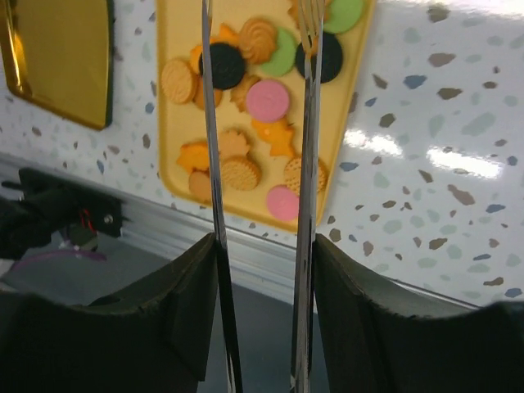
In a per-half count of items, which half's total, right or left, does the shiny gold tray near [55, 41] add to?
left
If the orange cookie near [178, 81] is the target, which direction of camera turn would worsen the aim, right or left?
right
